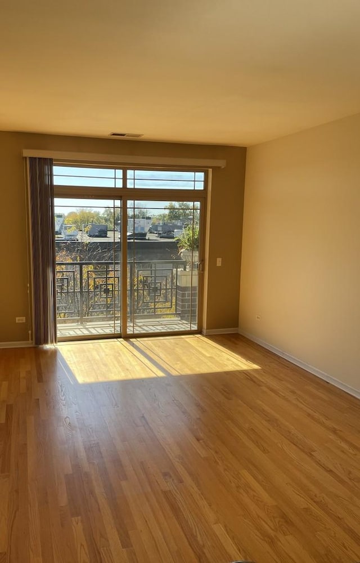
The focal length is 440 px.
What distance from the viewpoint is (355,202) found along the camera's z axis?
4.20 m

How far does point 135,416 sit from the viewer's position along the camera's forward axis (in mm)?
3797

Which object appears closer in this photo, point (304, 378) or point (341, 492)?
point (341, 492)

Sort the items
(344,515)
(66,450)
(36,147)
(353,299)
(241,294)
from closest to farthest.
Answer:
(344,515) < (66,450) < (353,299) < (36,147) < (241,294)

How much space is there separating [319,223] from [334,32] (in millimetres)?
2664

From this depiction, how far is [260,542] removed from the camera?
237 centimetres

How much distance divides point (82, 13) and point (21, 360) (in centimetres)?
401

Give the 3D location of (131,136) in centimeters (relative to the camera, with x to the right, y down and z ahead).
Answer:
(-58, -175, 535)

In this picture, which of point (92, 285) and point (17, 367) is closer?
point (17, 367)

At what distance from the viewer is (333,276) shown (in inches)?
178

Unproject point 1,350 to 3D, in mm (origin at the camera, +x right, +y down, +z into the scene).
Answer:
(-2209, 852, 5488)

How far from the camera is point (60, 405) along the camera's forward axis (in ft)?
13.1

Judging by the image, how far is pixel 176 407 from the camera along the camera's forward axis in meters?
4.00

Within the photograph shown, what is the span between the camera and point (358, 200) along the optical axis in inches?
164

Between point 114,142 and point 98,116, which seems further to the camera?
point 114,142

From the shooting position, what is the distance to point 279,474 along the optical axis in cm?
301

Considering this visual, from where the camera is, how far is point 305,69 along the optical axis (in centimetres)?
279

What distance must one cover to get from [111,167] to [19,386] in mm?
2921

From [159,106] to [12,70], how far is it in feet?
4.23

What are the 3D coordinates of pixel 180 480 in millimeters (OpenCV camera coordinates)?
(6, 1300, 2900)

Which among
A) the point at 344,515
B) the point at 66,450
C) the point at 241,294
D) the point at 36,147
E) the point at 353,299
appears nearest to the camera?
the point at 344,515

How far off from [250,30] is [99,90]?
1.54 meters

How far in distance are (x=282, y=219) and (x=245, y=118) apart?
1.54m
